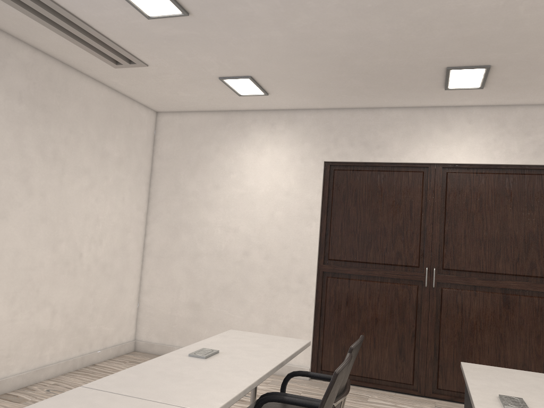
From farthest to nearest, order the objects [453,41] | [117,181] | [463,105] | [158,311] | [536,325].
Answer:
1. [158,311]
2. [117,181]
3. [463,105]
4. [536,325]
5. [453,41]

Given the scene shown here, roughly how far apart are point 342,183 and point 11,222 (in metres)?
3.20

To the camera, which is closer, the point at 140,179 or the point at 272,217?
the point at 272,217

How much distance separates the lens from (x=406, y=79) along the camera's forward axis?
13.7ft

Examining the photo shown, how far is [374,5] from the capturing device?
9.67 feet

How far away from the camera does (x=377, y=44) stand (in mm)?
3504

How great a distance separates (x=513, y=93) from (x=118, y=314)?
468cm

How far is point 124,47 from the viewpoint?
3916 mm

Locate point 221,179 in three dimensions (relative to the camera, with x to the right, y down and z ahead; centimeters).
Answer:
(-60, -29, 553)

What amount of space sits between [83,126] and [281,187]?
216 centimetres

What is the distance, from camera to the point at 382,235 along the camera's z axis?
494 centimetres

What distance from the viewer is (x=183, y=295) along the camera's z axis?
5.53 m

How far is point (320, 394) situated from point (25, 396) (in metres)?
2.58

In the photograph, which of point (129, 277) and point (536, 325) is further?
point (129, 277)

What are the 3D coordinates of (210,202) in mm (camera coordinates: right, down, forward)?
(-722, -18, 5547)

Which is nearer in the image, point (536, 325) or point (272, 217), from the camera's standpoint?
point (536, 325)

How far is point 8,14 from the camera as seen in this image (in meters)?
3.45

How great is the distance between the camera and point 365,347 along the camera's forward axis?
488 cm

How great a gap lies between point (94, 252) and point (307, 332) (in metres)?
2.39

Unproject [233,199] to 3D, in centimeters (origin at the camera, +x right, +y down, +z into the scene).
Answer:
(-45, -5, 546)

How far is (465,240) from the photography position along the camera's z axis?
15.4 ft

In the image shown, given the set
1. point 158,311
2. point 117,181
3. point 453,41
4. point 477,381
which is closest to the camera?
point 477,381

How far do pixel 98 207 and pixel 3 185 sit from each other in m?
1.17
